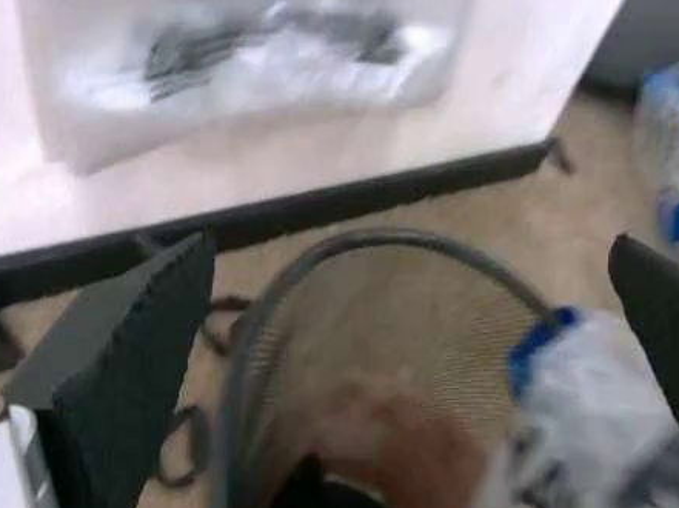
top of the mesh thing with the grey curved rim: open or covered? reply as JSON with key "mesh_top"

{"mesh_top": "open"}

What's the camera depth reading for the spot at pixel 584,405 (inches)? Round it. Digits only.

10

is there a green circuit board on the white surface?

no, just a clear bag with dark items

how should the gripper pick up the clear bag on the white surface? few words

pinch a loose edge of the plastic, gently

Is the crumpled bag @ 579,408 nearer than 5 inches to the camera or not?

no

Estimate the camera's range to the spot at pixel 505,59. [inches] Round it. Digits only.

24

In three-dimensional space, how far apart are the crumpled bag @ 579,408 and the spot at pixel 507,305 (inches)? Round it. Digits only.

3

